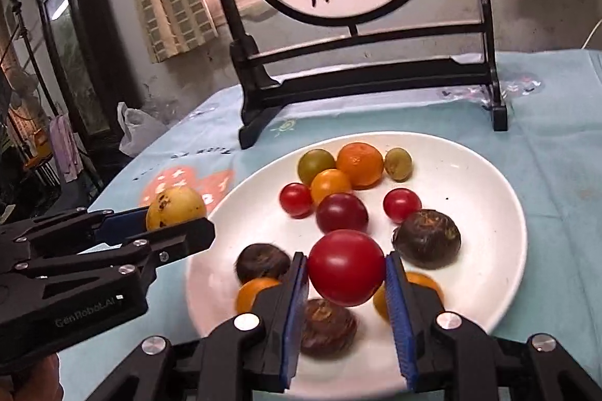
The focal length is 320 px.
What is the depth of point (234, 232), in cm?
27.6
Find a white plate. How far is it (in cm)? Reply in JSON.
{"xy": [452, 180], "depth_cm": 26.8}
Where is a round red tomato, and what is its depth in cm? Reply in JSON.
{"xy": [296, 201], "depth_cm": 27.6}
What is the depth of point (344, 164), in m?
0.288
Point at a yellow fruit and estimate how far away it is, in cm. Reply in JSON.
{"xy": [178, 204], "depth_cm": 15.3}
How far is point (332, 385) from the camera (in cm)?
14.1
